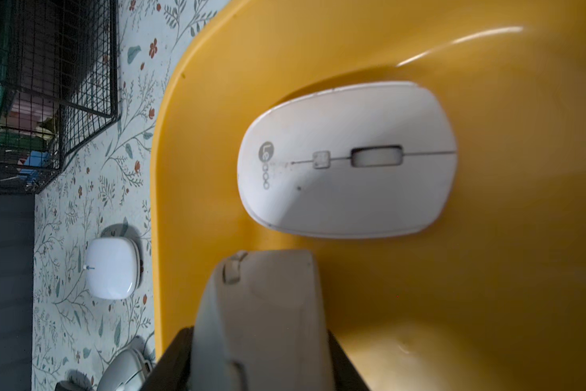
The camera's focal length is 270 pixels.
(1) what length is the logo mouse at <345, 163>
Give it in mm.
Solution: 87 mm
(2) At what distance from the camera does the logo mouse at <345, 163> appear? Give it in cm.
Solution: 10.1 cm
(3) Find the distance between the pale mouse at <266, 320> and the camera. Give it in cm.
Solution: 7.1 cm
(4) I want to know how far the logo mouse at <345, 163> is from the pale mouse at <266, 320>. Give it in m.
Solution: 0.060 m
